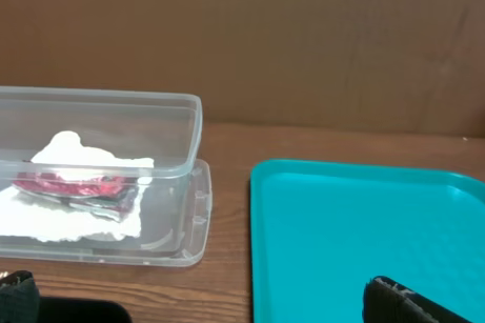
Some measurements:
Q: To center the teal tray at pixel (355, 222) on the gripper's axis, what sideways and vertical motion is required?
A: Right 16.9 cm; down 14.8 cm
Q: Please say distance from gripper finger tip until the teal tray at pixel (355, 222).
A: Around 33.4 cm
